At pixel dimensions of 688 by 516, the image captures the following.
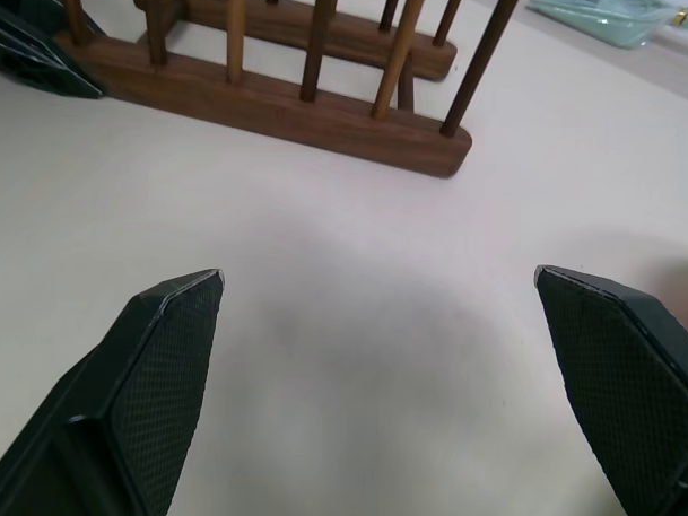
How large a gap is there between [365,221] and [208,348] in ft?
0.387

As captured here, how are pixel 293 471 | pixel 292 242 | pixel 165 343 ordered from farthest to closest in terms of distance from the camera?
pixel 292 242 → pixel 293 471 → pixel 165 343

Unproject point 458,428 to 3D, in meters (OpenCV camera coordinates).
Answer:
(0.036, 0.055, 0.143)

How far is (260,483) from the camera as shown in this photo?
119mm

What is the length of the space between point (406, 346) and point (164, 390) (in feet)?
0.336

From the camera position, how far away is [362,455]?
133 millimetres

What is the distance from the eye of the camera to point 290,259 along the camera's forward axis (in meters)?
0.173

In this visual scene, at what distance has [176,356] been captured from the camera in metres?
0.075

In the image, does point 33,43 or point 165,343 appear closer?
point 165,343

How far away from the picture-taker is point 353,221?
0.197m

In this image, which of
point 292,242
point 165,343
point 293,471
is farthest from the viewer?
point 292,242

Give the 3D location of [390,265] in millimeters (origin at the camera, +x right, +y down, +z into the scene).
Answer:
(19, 3, 184)

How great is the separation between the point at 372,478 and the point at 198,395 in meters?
0.069

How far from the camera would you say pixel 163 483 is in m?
0.069

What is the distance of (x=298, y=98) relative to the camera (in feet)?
0.693

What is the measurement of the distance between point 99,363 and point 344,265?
0.121 metres

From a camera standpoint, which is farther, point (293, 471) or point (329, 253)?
point (329, 253)

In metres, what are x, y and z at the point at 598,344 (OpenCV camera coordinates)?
(0.045, 0.015, 0.079)

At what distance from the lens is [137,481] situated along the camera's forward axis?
6.2 cm

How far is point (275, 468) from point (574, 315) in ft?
0.287

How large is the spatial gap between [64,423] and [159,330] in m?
0.018

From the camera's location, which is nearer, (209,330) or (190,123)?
(209,330)

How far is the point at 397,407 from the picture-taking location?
0.145 meters
